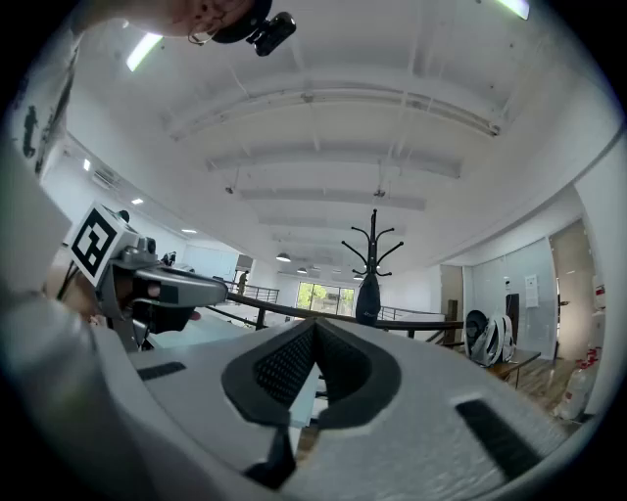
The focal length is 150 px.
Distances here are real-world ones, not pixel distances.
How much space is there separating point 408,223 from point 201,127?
231.87 inches

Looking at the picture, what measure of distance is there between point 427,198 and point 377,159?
74.63 inches

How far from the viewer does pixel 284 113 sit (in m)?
1.871

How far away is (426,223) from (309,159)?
12.002ft

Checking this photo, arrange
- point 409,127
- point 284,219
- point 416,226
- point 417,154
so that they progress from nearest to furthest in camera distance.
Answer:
point 409,127 < point 417,154 < point 416,226 < point 284,219

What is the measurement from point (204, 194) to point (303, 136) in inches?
138.30

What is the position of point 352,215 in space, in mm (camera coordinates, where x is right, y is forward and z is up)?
(1199, 4559, 995)

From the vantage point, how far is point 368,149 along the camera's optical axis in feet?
7.848

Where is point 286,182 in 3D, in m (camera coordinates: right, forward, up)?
(-0.728, 3.650, 1.691)

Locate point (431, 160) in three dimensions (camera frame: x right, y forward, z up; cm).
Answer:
(227.8, 218.6, 167.8)

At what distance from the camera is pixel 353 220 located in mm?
4781

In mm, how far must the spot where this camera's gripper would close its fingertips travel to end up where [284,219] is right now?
5317

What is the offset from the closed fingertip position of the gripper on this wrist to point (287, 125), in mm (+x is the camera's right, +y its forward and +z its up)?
(-460, 2019, 2166)

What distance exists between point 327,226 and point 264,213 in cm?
235.7

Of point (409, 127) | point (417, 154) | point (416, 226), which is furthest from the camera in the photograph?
point (416, 226)

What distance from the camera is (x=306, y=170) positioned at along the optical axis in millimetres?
3161

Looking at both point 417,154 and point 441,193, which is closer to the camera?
point 417,154

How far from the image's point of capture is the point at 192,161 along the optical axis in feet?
8.960

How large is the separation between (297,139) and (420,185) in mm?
2890

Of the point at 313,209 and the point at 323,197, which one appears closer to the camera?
the point at 323,197

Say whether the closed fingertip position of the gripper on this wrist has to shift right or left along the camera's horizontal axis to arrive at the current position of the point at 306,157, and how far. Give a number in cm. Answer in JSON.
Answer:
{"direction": "left", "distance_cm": 16.3}

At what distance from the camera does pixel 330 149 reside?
8.406 feet

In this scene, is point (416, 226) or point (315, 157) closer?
point (315, 157)

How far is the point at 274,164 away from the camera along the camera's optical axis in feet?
10.033

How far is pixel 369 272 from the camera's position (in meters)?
0.846

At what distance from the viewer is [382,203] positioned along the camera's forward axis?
372.4 centimetres
